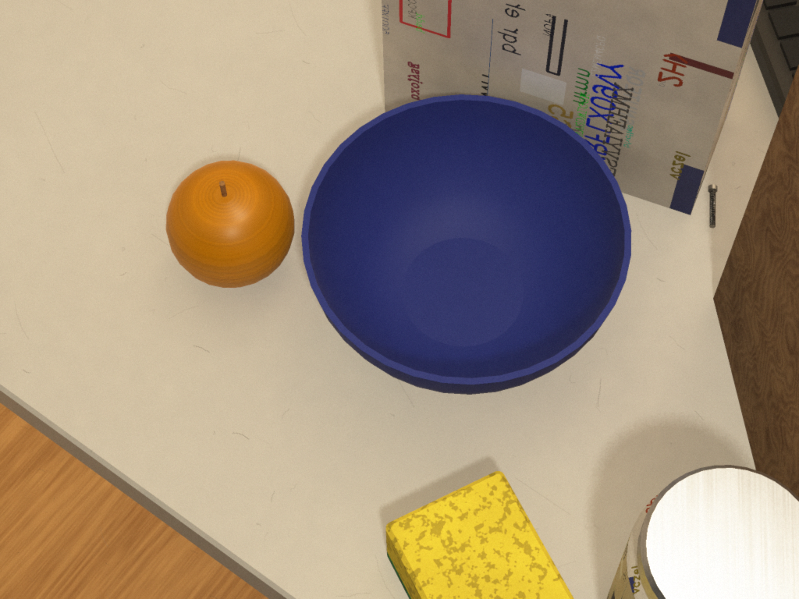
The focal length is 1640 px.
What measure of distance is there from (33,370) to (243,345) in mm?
98

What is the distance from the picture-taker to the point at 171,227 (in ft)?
2.47

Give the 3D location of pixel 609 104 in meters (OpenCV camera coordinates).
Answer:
(0.095, -0.089, 0.743)

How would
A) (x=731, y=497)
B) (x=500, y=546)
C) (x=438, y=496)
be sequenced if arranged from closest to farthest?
(x=731, y=497) → (x=500, y=546) → (x=438, y=496)

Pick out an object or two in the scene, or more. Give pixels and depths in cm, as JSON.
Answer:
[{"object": "bolt", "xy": [712, 192], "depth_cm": 80.1}]

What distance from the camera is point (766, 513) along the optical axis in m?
0.61

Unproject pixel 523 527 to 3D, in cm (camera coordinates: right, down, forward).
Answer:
(5.2, 9.6, 68.8)

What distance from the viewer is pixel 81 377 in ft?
2.50

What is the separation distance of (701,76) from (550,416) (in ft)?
0.55

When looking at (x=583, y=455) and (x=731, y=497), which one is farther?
(x=583, y=455)

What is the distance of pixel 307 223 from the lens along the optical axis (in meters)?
0.73

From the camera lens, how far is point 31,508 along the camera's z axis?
1517 millimetres

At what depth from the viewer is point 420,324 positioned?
0.77 metres

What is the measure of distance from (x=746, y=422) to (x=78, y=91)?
1.213 feet

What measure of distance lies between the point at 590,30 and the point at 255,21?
0.22 m

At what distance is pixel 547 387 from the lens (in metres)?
0.76

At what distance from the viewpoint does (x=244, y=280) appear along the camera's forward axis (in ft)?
2.48

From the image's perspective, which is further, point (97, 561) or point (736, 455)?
point (97, 561)
